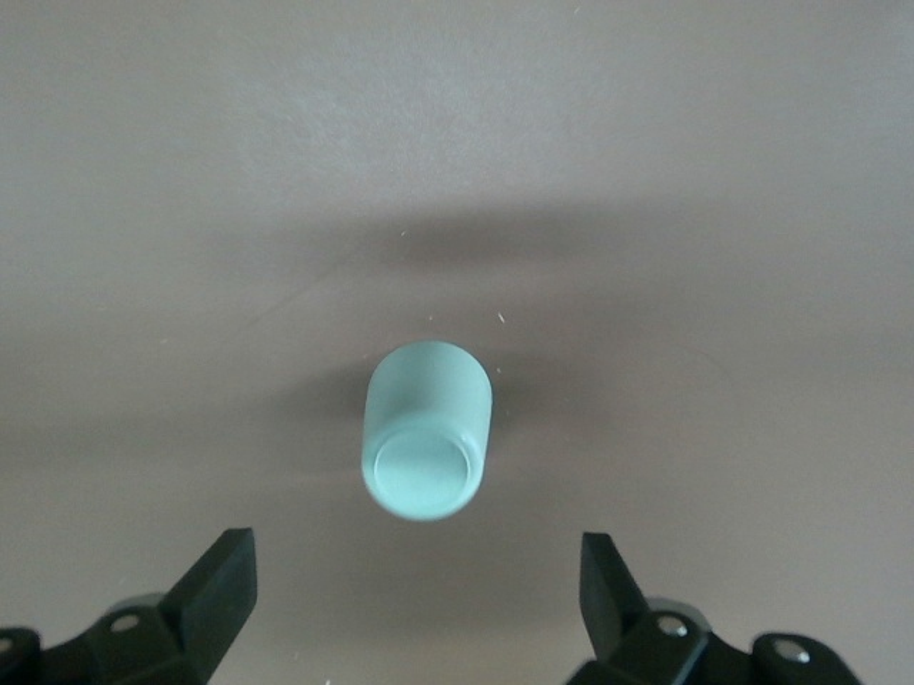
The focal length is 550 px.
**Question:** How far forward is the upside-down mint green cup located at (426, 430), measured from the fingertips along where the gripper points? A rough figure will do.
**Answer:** Looks like 4in.

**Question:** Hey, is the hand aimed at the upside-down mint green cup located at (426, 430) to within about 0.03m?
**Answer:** Yes

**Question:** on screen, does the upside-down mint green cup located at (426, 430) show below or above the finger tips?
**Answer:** In the image, the upside-down mint green cup located at (426, 430) is above the finger tips.

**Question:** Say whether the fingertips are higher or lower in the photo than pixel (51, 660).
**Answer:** In the photo, the fingertips appear higher than pixel (51, 660).

